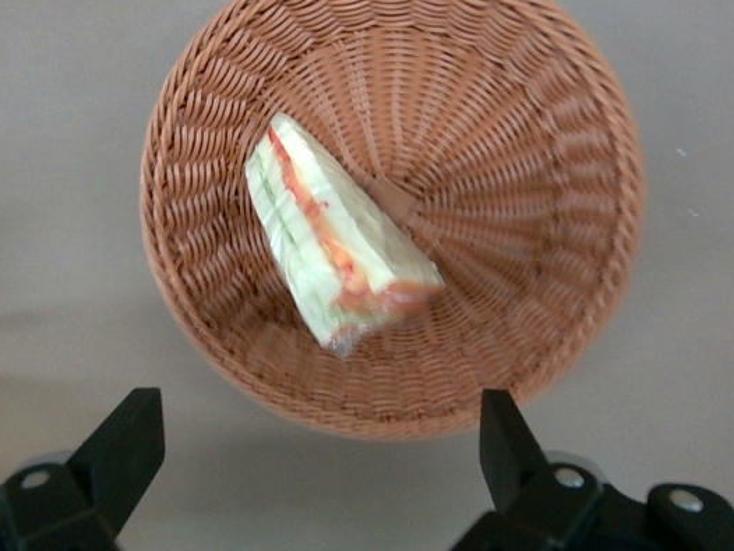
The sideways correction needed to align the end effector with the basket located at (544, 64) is 11.6 centimetres to the right.
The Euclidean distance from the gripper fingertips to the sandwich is 11.3 centimetres.
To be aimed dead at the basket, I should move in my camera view up.
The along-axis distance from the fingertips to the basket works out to 16.9 centimetres.
